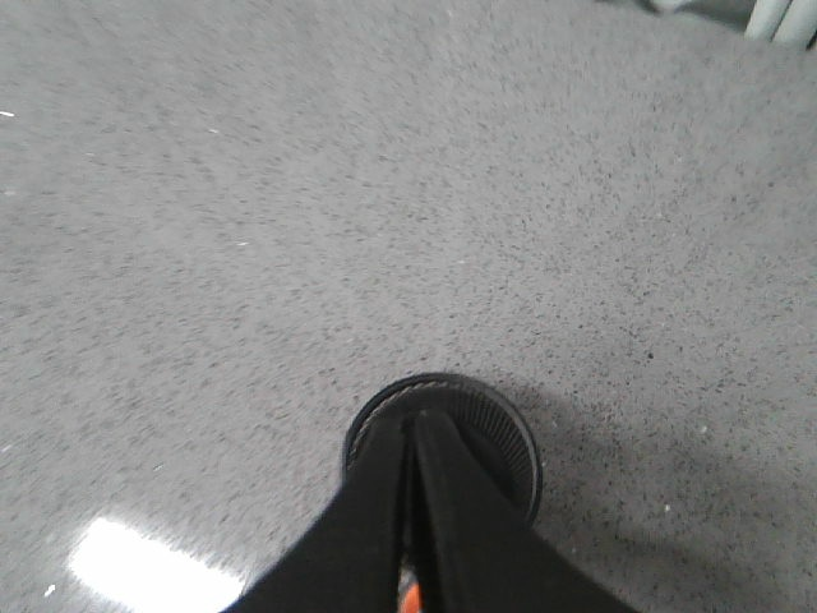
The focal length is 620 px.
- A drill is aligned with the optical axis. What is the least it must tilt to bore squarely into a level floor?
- 20 degrees
